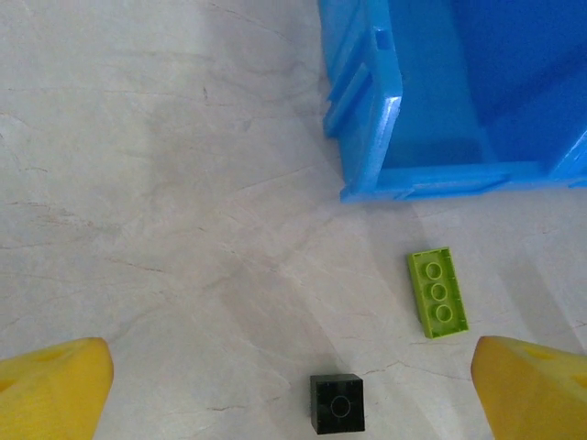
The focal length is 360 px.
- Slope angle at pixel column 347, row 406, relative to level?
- 3°
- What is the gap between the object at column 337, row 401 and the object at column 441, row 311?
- 6.2 cm
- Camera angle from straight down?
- 15°
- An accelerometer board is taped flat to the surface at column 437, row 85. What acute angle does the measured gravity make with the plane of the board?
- 89°
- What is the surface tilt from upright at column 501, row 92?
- 1°
